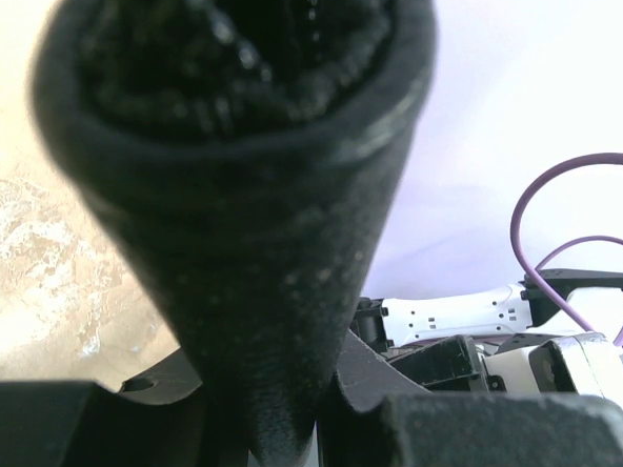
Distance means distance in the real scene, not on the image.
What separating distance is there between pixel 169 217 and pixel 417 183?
2.693ft

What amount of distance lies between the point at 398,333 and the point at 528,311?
0.173m

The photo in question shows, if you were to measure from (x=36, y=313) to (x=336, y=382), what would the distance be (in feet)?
1.046

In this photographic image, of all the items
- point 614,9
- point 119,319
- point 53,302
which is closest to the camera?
point 53,302

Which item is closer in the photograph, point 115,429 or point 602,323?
point 115,429

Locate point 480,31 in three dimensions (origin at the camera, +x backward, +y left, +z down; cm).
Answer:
(-66.9, -27.8, -33.3)

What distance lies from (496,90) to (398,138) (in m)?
0.766

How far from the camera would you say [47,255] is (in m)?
0.320

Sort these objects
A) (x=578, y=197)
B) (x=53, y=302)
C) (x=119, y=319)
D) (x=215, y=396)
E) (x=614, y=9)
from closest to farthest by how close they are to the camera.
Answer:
(x=215, y=396) < (x=53, y=302) < (x=119, y=319) < (x=614, y=9) < (x=578, y=197)

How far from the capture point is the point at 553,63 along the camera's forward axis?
65.5 cm

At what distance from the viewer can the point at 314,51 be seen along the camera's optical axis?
4.0 centimetres

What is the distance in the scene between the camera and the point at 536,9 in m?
0.631

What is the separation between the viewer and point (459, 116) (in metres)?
0.739

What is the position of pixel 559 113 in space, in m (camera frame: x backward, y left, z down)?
(-0.684, -0.417, -0.203)

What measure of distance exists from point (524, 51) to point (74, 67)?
0.776m

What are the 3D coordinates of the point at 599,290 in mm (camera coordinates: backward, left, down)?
(-468, -330, 66)

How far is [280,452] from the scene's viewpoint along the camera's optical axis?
0.095 m

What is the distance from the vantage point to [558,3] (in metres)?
0.618

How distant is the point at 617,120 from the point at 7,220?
82.5 centimetres

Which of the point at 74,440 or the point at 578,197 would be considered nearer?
the point at 74,440

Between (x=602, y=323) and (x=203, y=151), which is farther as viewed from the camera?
(x=602, y=323)

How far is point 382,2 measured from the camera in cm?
4.0

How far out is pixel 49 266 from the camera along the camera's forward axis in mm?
320
